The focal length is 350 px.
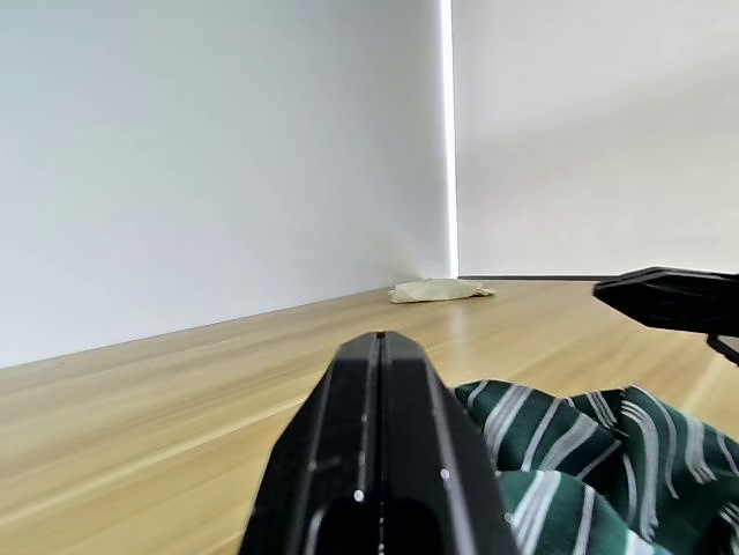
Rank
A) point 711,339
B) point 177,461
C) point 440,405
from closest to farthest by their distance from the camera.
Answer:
point 440,405
point 711,339
point 177,461

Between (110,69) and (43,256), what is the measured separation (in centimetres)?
30.1

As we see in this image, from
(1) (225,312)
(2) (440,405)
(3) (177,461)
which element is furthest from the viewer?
(1) (225,312)

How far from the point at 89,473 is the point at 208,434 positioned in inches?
2.95

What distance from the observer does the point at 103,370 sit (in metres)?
0.443

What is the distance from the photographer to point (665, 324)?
170mm

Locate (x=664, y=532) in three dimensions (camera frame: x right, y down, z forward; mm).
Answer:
(121, 97, 144)

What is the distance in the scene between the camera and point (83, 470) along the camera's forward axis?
238mm

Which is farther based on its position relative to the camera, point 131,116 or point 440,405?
point 131,116

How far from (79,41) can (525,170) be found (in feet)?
2.968

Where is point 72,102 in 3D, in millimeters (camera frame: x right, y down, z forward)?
(-444, -291, 507)

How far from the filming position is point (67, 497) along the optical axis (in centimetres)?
21.0

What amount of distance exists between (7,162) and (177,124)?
23.8 cm

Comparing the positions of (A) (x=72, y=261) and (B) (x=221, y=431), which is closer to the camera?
(B) (x=221, y=431)

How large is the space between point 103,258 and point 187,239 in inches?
4.97

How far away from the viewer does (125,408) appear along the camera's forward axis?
33.0 cm

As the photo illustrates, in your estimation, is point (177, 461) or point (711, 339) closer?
point (711, 339)

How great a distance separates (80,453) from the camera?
0.258 m

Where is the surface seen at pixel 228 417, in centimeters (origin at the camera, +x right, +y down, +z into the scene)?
(-12.5, 10.0, 29.8)

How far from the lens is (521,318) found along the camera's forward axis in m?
0.557

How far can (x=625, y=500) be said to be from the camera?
0.157m

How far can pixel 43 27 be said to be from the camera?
467 millimetres

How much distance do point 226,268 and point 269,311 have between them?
127mm
